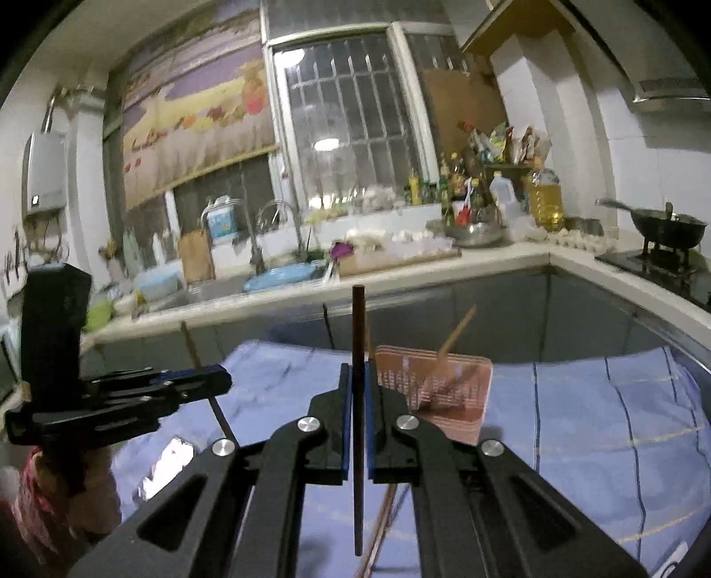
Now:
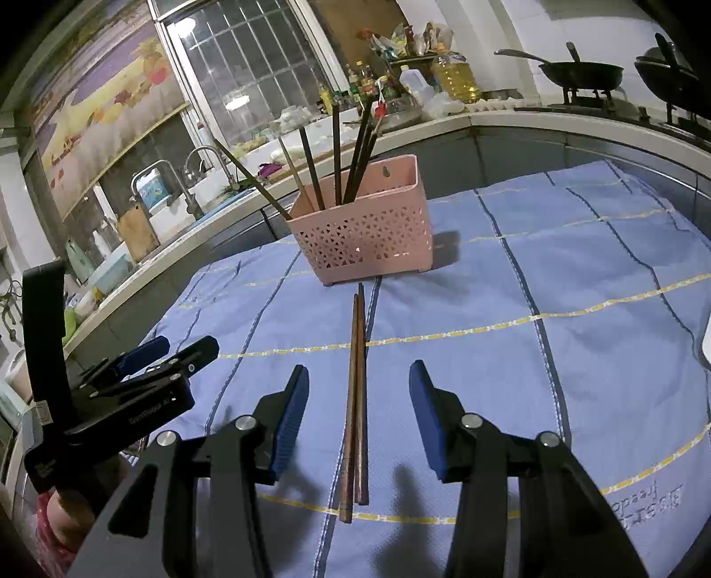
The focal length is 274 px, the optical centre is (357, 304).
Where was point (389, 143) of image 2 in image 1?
[466, 271]
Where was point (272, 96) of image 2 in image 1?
[362, 163]
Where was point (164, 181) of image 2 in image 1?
[235, 218]
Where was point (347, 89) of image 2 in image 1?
[436, 181]
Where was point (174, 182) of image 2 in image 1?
[245, 223]
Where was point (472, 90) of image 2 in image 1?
[557, 216]
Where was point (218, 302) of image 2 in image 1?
[259, 408]
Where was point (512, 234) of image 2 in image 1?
[548, 446]
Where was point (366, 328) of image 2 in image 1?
[390, 515]
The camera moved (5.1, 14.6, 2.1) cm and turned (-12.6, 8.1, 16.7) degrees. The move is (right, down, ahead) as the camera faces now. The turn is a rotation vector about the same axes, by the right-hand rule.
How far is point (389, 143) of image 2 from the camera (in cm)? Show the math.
Match in image 1: (466, 271)
Lens distortion: too large to triangulate
Depth ≈ 70.6 cm
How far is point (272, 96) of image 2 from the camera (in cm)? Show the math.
Match in image 1: (362, 163)
Lens distortion: too large to triangulate
Depth ≈ 110.1 cm
